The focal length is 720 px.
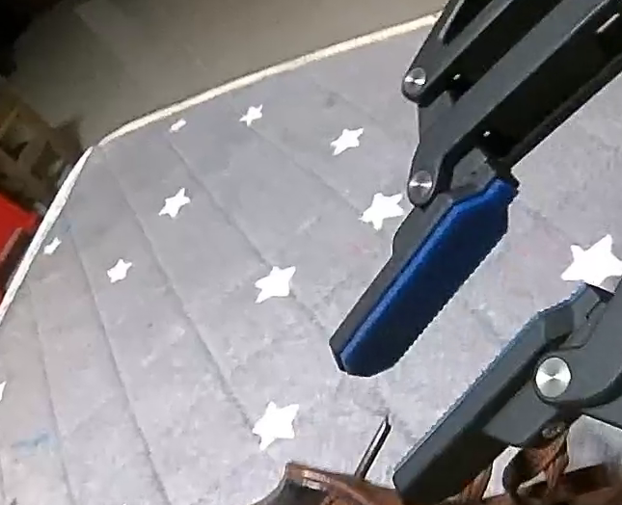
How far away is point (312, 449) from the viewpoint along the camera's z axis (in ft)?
0.922

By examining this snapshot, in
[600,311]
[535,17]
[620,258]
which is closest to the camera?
[600,311]

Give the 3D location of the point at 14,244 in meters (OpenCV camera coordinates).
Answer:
(-0.928, -0.050, 2.141)

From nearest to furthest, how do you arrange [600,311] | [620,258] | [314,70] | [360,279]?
[600,311] < [620,258] < [360,279] < [314,70]

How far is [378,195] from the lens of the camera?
1.210ft

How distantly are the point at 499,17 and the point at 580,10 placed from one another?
1.6 centimetres

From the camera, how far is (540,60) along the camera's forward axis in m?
0.123

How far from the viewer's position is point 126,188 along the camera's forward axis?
1.749 ft

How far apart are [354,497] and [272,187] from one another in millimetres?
272

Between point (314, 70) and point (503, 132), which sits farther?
point (314, 70)

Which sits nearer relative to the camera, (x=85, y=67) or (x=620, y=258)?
(x=620, y=258)

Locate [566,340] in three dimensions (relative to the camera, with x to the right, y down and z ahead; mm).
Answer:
(40, 13, 109)

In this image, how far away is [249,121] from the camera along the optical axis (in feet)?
1.636

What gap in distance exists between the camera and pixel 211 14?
277.0 cm

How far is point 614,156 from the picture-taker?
0.986ft

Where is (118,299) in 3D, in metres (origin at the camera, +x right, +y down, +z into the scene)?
(-0.120, 0.027, 0.438)

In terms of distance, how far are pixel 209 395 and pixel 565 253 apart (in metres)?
0.175

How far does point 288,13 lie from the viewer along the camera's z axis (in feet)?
7.800

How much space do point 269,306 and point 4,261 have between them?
1.988 metres

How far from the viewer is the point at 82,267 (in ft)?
1.616

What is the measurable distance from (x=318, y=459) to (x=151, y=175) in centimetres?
31.2

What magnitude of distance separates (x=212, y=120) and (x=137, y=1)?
3.390 meters

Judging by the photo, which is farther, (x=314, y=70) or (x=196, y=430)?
(x=314, y=70)
